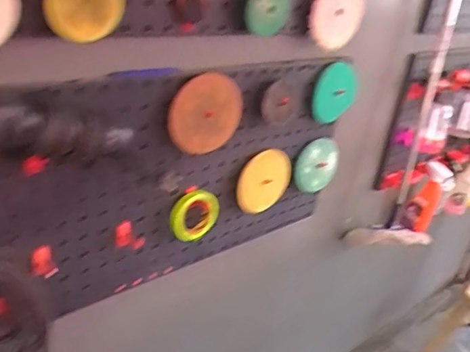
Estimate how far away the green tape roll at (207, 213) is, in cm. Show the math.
Edge pixels: (195, 190), (194, 240)
True span ≈ 10.1 cm
Apparent span = √((195 − 194)² + (240 − 190)²) = 50 px
Focal length ≈ 470 px
Depth = focal length × true span ÷ apparent span = 470 × 10.1 ÷ 50 = 94.9 cm
